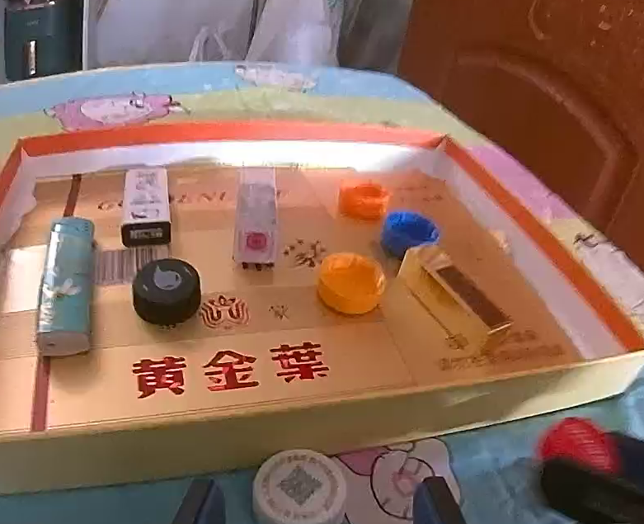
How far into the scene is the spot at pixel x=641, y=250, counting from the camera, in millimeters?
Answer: ~582mm
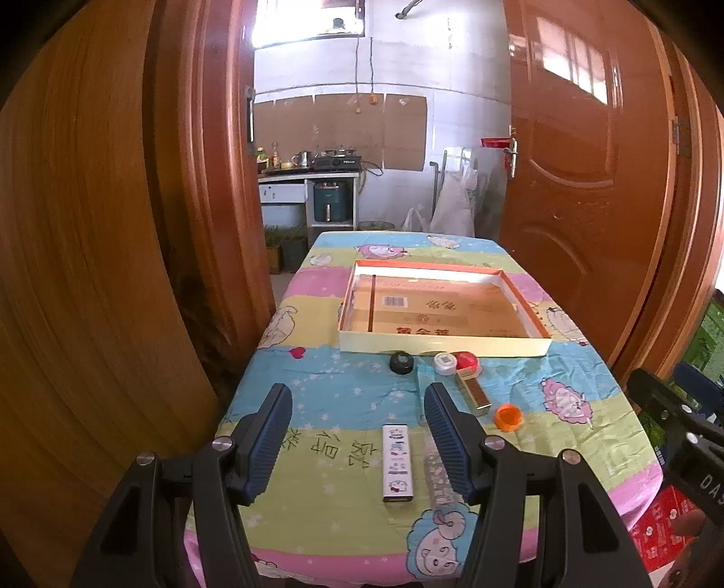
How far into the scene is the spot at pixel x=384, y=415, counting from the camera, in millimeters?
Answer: ~277mm
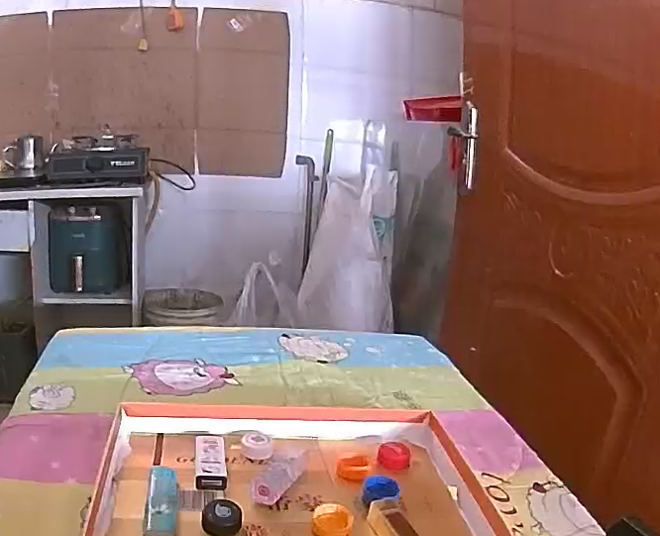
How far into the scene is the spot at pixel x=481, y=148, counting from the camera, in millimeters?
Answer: ~1232mm
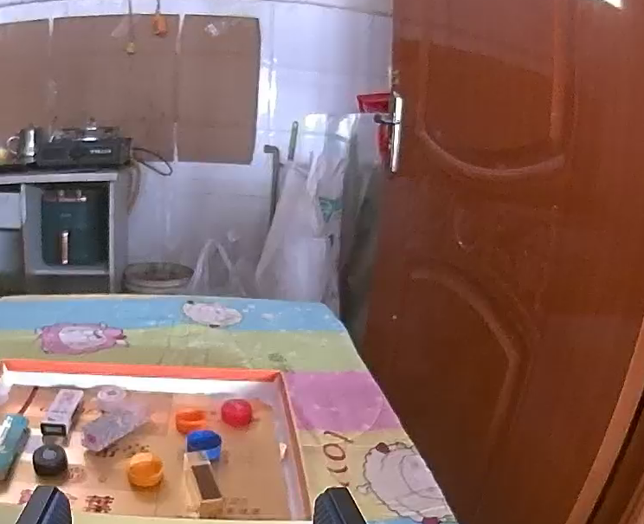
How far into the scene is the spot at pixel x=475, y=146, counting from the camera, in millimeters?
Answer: ~884mm
